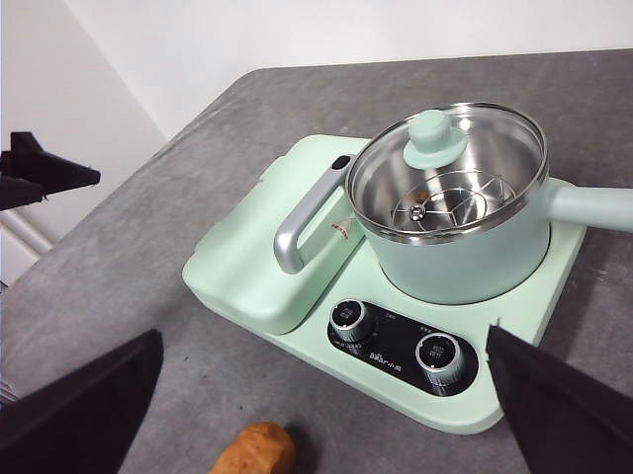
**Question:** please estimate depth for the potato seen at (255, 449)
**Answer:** about 36.1 centimetres

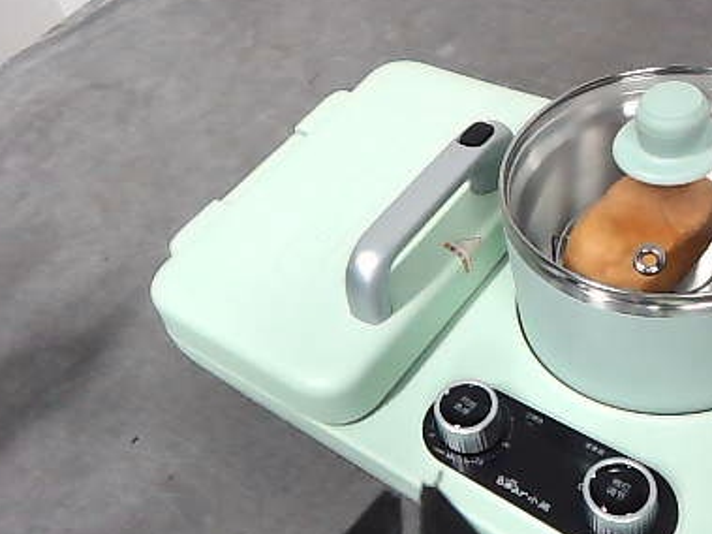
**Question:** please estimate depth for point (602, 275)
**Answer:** about 38.4 centimetres

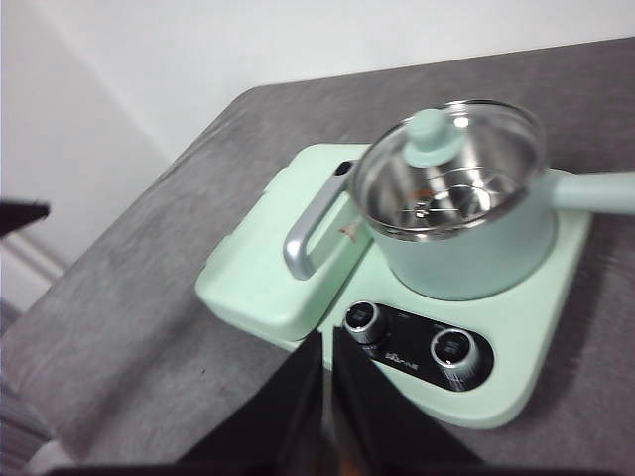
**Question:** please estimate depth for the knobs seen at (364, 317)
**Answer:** about 38.5 centimetres

